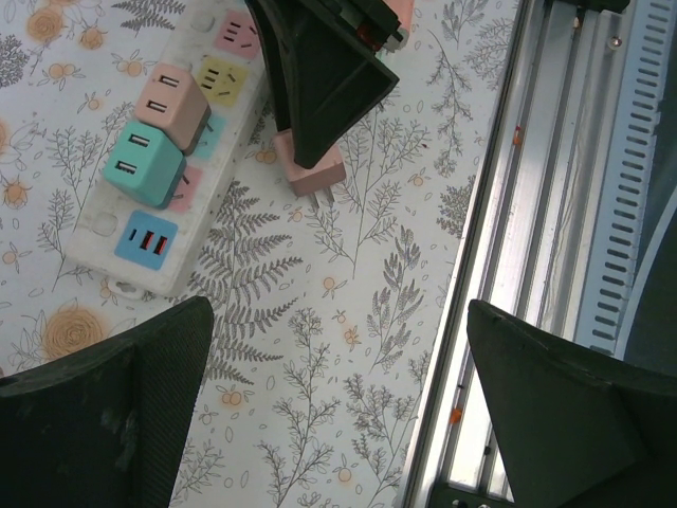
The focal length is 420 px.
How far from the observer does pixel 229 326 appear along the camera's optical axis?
0.303m

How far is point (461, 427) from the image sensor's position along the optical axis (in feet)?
0.987

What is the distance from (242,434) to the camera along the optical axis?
29.2cm

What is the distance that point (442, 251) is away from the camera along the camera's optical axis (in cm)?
32.0

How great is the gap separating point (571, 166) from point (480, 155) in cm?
7.7

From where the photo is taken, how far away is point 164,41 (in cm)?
33.7

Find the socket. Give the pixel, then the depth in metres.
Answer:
(106, 223), 0.281 metres

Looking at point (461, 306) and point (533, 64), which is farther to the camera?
point (533, 64)

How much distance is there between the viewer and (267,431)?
293mm

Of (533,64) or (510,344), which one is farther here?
(533,64)

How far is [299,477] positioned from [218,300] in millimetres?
139

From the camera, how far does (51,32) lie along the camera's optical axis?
0.334 metres

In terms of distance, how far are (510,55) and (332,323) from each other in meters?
0.274

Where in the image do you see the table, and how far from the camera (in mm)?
[349,318], 309 mm

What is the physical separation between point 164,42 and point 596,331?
1.357 feet

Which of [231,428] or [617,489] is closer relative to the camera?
[617,489]

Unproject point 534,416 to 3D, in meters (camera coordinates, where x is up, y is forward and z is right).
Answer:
(-0.038, 0.096, 0.047)

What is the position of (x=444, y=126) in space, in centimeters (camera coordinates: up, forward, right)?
(10.5, 33.7, 9.0)

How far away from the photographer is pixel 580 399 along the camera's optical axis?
0.077 metres
